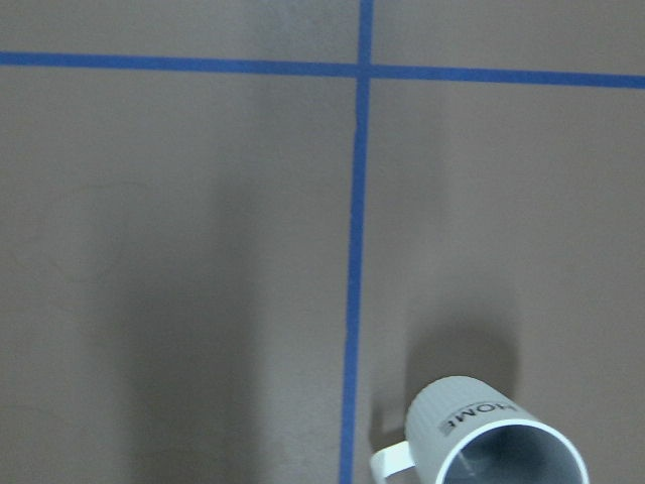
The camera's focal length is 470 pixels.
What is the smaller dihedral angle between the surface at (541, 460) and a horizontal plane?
approx. 86°

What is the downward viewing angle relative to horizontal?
approx. 88°

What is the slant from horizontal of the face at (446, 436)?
approx. 89°

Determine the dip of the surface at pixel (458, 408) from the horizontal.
approx. 87°

